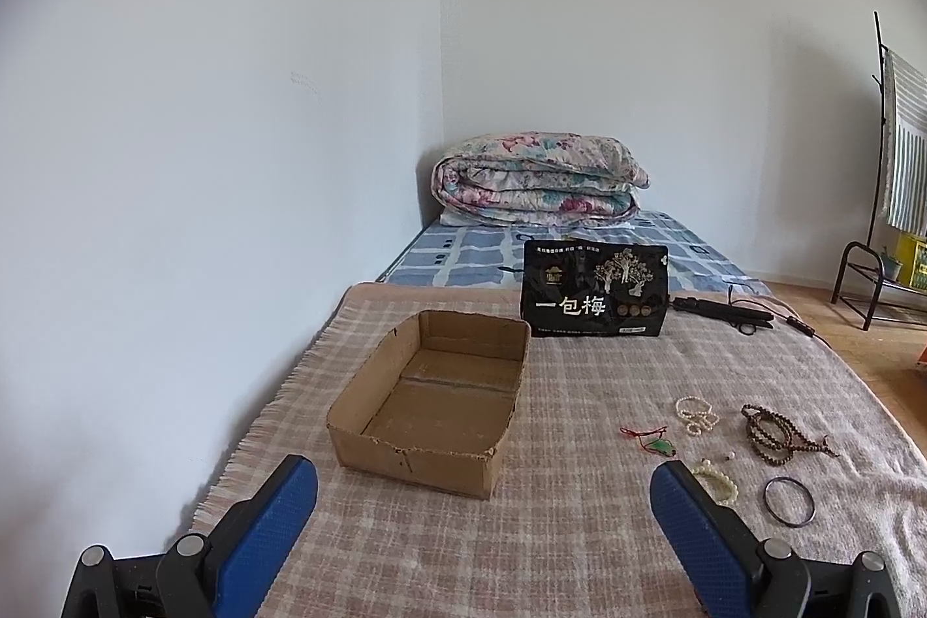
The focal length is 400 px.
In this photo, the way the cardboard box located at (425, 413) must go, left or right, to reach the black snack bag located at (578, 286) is right.
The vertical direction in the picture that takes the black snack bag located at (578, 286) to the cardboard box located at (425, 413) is down.
